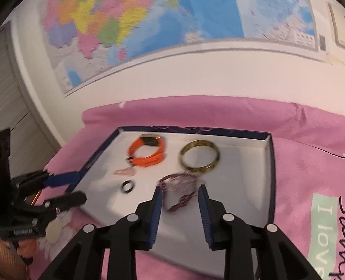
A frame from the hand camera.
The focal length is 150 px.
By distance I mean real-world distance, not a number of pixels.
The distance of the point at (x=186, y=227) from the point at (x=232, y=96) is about 24.0 cm.
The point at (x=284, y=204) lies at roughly 12.3 cm from the camera.
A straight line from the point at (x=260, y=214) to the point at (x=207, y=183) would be 7.9 cm long.
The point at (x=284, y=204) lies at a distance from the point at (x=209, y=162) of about 12.1 cm.
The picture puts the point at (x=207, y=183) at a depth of 18.0 cm.
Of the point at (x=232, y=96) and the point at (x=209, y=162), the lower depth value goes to the point at (x=209, y=162).
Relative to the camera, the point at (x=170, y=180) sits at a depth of 18.5 cm.
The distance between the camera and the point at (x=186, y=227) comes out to 14.3 cm.
